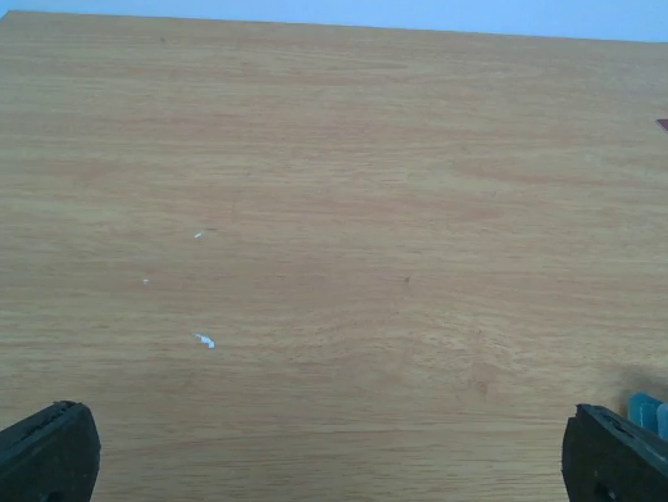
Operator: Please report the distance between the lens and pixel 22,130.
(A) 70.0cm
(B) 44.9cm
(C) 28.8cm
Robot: C
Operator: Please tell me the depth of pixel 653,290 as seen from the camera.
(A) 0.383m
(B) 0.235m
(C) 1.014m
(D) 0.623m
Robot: B
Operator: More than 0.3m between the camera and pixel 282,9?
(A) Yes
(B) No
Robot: A
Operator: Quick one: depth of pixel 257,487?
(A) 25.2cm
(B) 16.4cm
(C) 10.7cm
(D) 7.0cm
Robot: B
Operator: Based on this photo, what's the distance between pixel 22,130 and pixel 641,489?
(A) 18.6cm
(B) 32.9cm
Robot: B
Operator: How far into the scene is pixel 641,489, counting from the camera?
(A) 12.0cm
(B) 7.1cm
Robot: B
